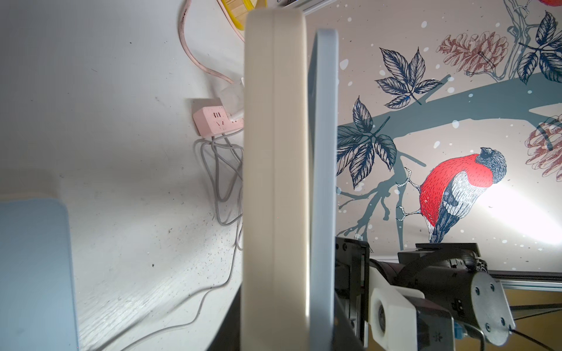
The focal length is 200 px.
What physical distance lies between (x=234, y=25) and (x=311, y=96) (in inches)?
21.08

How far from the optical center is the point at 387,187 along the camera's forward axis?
30.09 inches

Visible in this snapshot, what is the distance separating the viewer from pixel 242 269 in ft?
0.192

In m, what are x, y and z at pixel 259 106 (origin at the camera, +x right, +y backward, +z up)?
(-0.006, -0.060, 0.019)

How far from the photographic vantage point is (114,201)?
0.212 m

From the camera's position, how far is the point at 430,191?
71.3 cm

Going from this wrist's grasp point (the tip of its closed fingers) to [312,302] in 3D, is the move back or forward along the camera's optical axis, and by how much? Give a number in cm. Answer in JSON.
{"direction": "back", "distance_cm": 3.4}

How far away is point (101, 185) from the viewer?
0.203 m

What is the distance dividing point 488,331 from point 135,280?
1.158 ft

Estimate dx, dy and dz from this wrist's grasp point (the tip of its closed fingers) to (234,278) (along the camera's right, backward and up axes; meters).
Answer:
(-0.085, -0.273, -0.136)

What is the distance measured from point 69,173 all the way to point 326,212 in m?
0.241

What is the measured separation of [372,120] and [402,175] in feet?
0.732

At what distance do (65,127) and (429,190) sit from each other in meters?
0.916

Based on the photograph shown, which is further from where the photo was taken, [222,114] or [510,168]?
[510,168]

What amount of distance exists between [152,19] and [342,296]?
41.8 centimetres

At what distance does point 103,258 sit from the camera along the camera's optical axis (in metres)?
0.196

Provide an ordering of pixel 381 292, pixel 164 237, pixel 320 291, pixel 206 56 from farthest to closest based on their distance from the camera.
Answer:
pixel 206 56
pixel 164 237
pixel 381 292
pixel 320 291

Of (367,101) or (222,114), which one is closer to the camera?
(222,114)

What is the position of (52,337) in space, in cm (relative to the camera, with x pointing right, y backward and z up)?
(-16.1, -14.0, -11.0)

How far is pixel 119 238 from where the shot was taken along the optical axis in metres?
0.211

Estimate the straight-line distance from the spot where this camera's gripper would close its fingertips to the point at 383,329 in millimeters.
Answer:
112

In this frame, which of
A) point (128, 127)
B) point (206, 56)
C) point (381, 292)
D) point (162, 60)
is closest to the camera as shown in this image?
point (381, 292)

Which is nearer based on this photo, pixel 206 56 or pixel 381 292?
pixel 381 292

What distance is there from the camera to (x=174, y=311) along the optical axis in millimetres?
256

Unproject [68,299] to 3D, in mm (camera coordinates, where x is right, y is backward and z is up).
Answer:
(-159, -148, -90)

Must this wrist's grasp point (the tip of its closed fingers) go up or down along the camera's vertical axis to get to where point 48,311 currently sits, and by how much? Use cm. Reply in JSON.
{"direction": "down", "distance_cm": 4.2}

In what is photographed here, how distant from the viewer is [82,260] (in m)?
0.182
